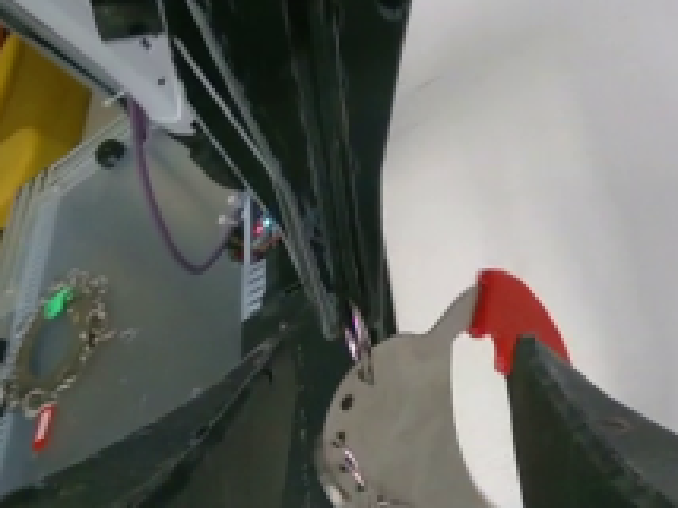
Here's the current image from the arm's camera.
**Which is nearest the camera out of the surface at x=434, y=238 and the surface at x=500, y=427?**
The surface at x=500, y=427

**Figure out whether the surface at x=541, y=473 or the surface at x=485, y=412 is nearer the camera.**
The surface at x=541, y=473

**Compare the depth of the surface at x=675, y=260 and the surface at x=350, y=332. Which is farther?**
The surface at x=675, y=260

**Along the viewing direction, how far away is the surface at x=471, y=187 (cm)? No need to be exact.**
About 54 centimetres

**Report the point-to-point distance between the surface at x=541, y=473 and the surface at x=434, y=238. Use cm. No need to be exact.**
About 44 centimetres

